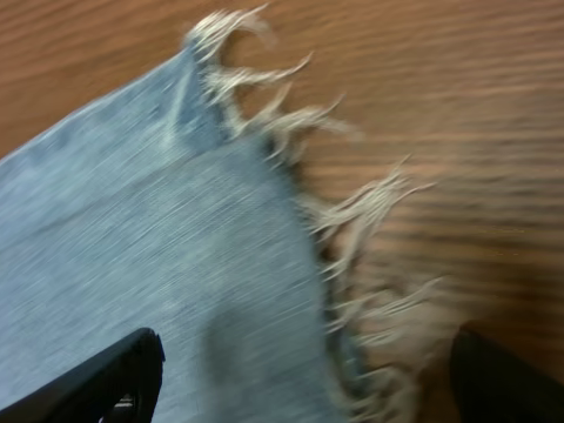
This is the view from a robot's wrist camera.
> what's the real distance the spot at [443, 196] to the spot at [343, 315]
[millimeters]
45 mm
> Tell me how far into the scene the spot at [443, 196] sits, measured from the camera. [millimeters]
105 mm
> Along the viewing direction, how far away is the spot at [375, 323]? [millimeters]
108 mm
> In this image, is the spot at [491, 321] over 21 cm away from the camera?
no
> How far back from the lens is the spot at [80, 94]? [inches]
7.0 in
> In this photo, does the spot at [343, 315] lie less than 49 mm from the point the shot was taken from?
no
